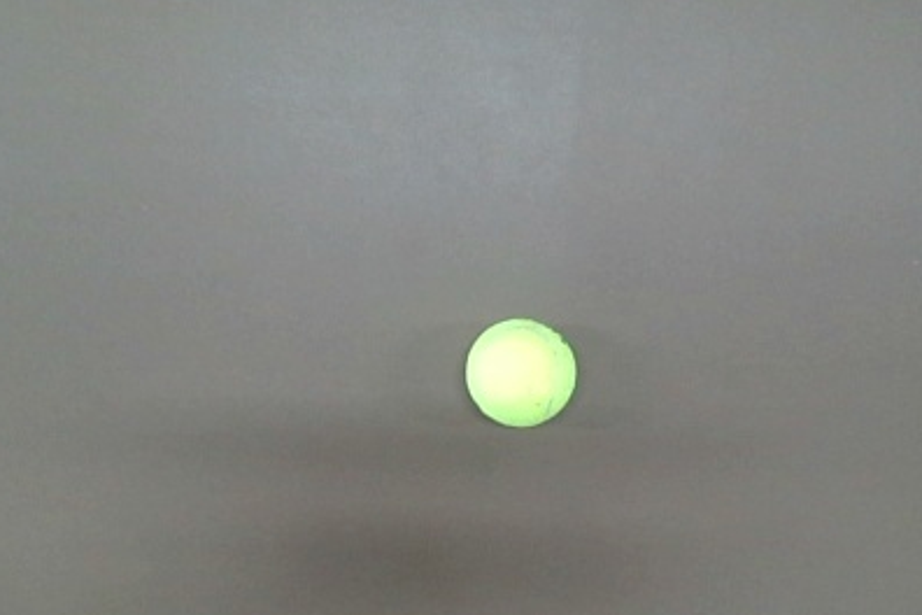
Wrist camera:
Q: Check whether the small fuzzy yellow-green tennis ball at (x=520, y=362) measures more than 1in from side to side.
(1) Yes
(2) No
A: 1
